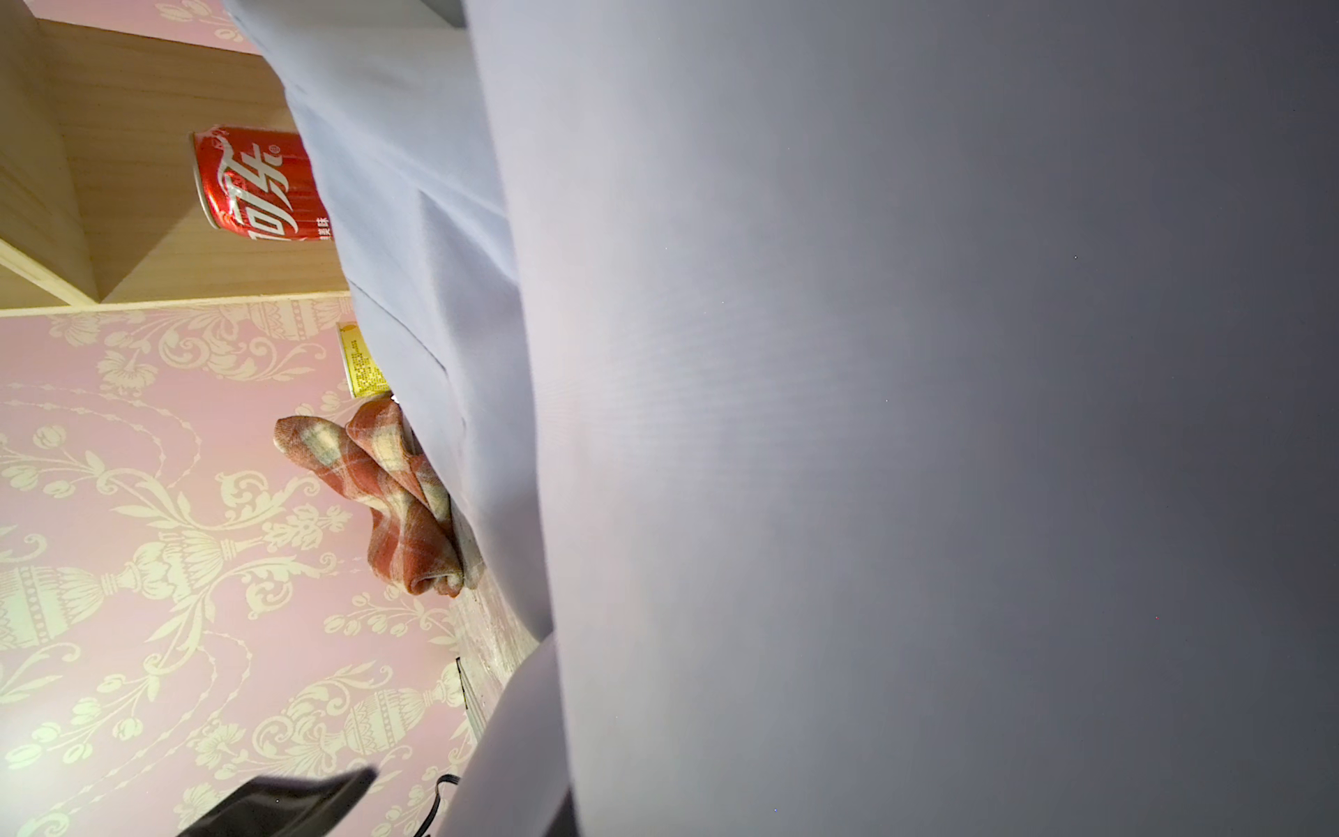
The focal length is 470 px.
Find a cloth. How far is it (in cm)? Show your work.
Location: (411, 550)
Endpoints: (305, 416), (442, 593)
Size in pixels = sqrt((442 - 305)**2 + (593 - 416)**2) = 224 px
Actual size ~ 24.0 cm
Depth = focal length * actual size / size in pixels = 470 * 24.0 / 224 = 50.4 cm
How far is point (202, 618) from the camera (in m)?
0.58
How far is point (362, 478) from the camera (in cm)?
51.3
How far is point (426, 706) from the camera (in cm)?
71.4
